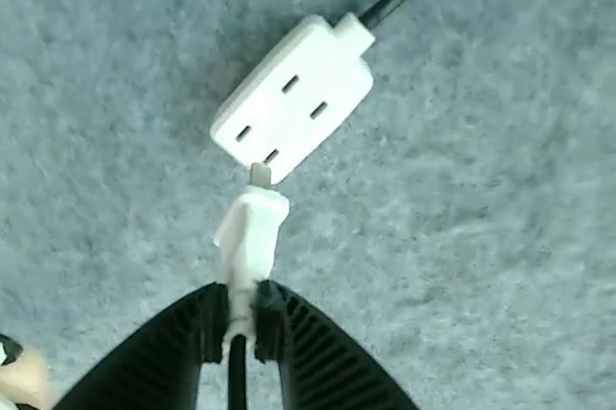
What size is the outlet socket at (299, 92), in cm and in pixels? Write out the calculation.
Actual size: about 5.6 cm
Edges: (235, 158), (365, 27)
Apparent size = sqrt((365 - 235)^2 + (158 - 27)^2) = 185 px
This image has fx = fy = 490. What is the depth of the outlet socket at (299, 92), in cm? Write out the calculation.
Depth = focal length * actual size / apparent size = 490 * 5.6 / 185 = 14.8 cm
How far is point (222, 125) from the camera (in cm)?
15.8
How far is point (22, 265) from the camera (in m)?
0.209
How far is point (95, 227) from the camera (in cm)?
19.9
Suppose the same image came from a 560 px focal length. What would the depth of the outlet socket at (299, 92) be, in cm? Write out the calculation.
Depth = focal length * actual size / apparent size = 560 * 5.6 / 185 = 17.0 cm
